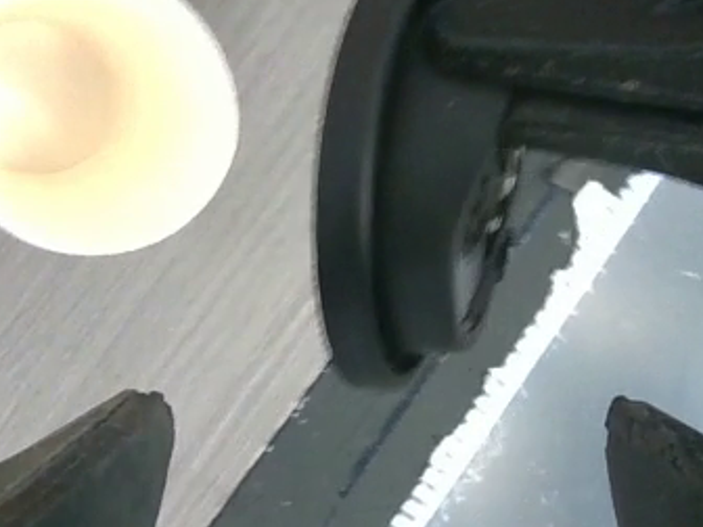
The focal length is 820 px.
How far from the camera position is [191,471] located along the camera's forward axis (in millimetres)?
419

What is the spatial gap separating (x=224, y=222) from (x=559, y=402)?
0.266m

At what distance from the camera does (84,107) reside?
1.155 feet

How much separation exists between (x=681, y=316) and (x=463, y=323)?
484 millimetres

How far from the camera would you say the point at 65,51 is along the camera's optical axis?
1.130 ft

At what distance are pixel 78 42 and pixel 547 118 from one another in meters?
0.266

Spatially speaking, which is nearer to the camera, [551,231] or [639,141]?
[639,141]

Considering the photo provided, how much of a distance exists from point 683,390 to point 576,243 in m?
0.174

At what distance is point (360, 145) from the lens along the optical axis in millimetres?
125

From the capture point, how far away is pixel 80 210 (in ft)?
0.885

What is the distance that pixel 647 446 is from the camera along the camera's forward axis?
120mm

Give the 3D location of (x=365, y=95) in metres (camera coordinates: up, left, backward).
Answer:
(0.025, -0.002, -0.126)

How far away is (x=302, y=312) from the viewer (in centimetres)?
43.1

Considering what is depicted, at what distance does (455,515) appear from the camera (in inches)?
20.14

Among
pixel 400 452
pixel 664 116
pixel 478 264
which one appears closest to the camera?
pixel 664 116

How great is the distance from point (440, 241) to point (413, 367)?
0.034 meters

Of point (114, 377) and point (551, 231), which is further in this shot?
point (551, 231)

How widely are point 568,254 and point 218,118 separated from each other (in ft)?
0.986

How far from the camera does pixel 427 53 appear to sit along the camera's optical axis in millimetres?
135

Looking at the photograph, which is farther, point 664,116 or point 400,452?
point 400,452

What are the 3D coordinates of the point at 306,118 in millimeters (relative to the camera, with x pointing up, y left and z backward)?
(71, 22, -409)

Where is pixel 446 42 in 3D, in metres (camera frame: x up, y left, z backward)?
(0.035, -0.015, -0.132)

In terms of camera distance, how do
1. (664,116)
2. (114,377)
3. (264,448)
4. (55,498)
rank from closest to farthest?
(55,498)
(664,116)
(114,377)
(264,448)
